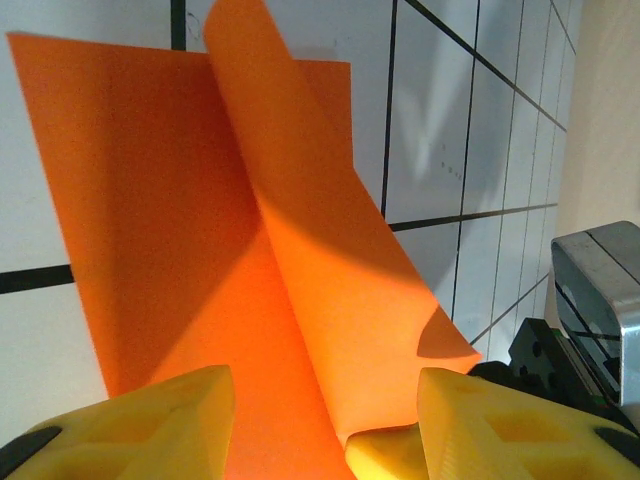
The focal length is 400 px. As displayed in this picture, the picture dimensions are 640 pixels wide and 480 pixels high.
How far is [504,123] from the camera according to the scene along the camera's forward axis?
0.30 m

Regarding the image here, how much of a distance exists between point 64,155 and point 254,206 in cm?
5.0

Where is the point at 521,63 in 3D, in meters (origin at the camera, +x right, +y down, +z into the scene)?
(0.166, -0.146, 0.320)

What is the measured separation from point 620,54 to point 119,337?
2.269 ft

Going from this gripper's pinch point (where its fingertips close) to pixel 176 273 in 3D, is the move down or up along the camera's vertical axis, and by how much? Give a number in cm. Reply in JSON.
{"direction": "up", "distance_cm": 2.6}

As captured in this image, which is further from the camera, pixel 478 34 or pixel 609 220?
pixel 609 220

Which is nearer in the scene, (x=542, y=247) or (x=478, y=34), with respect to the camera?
(x=478, y=34)

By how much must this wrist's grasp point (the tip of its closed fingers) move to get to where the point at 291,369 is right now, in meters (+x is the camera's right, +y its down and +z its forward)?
(-0.011, 0.010, 0.043)

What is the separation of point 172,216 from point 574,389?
0.15m

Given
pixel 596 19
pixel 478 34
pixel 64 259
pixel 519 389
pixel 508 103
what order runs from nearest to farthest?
pixel 64 259
pixel 519 389
pixel 478 34
pixel 508 103
pixel 596 19

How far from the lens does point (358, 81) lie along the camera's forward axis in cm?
14.8

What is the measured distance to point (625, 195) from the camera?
545 mm

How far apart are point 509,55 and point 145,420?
1.083 ft

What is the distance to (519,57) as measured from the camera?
31.6cm

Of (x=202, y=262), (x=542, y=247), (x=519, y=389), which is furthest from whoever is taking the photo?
(x=542, y=247)

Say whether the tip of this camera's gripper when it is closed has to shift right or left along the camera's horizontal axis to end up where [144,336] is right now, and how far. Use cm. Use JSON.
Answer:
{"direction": "left", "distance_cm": 4.3}

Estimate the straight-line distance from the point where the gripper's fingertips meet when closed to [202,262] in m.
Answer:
0.04

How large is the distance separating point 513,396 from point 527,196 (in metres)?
0.37

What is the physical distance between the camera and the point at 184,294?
0.10 meters

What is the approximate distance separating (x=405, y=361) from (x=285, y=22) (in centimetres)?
10.7

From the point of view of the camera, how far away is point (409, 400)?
0.433 ft

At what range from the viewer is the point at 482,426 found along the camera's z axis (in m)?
0.07

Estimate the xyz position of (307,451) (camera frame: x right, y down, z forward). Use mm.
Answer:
(-4, 79, 149)

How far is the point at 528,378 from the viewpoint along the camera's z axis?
0.512ft

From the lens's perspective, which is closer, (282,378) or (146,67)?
(146,67)

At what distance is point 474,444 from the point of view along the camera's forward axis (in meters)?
0.06

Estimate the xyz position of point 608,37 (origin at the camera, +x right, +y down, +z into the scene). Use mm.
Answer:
(397, -280, 536)
